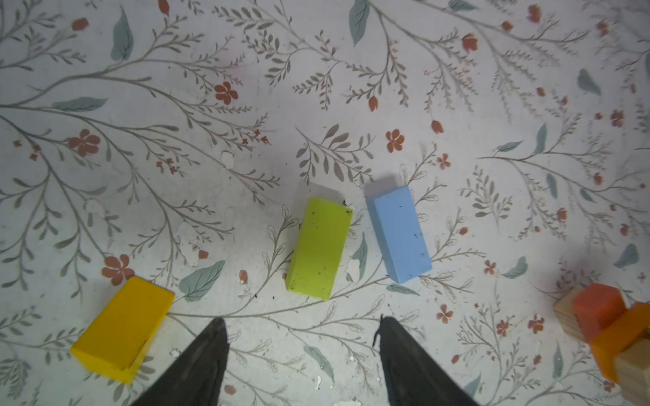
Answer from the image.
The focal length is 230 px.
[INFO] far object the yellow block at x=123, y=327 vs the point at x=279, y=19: point at x=279, y=19
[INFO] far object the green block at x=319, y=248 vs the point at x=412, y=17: point at x=412, y=17
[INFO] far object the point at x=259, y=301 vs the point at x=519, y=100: point at x=519, y=100
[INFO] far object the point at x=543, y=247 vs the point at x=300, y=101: point at x=543, y=247
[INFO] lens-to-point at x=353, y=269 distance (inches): 6.7
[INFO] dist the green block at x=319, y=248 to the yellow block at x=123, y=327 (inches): 4.7
